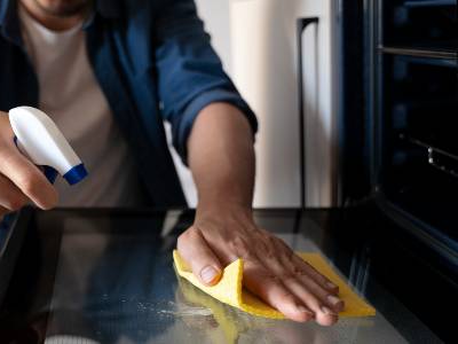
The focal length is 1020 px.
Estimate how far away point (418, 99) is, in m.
1.15
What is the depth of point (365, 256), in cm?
105.4
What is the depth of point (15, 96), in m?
1.38
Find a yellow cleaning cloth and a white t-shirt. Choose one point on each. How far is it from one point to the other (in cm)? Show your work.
Yellow cleaning cloth: pixel (260, 307), depth ≈ 93.6 cm
White t-shirt: pixel (80, 118), depth ≈ 143.5 cm
Gap across the image ≈ 26.9 cm
Depth gap = 143.5 - 93.6 = 49.9 cm
Straight-line distance = √(gap across the image² + depth gap²) = √(26.9² + 49.9²) = 56.7 cm
